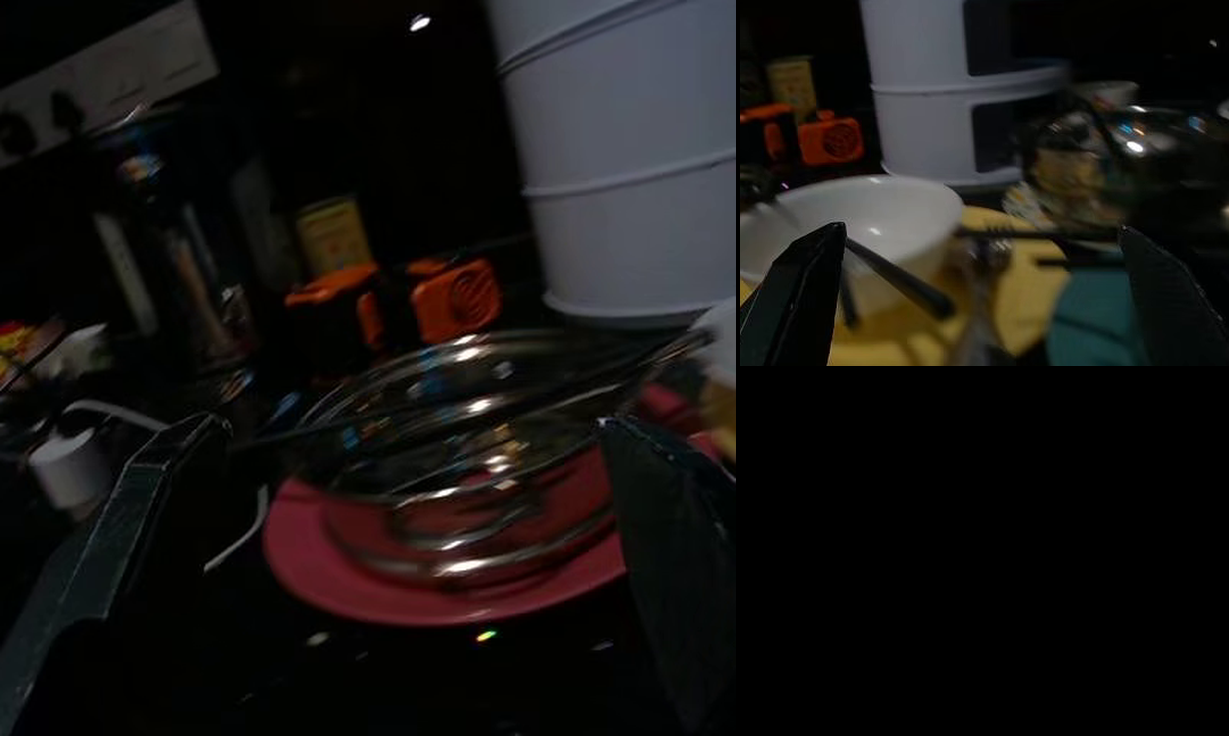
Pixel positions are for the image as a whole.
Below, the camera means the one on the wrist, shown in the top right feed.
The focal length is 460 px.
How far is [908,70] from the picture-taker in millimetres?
469

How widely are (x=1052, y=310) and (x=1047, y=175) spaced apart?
0.143 m

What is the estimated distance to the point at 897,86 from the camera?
0.483 m

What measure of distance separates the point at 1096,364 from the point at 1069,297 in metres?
0.052

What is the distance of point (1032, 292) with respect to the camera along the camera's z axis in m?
0.270

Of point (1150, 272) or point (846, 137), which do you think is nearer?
point (1150, 272)

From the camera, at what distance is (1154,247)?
0.311 ft

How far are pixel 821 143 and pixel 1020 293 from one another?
1.447ft

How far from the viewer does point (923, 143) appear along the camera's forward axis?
48.4 cm

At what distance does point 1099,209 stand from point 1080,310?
0.407 ft

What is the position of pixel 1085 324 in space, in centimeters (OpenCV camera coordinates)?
(5.0, 7.1, 23.5)

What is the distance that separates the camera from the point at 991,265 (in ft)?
0.992

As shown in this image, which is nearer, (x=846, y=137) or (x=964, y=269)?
(x=964, y=269)

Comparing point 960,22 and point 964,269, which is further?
point 960,22

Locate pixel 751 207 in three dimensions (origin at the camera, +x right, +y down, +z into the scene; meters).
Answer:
(-0.175, 0.018, 0.328)

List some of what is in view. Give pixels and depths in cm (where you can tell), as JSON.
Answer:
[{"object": "white bowl", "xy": [877, 216]}, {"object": "yellow plate", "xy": [921, 347], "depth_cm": 23.6}]

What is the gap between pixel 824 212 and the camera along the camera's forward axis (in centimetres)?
35.2

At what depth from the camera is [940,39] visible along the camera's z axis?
0.444m
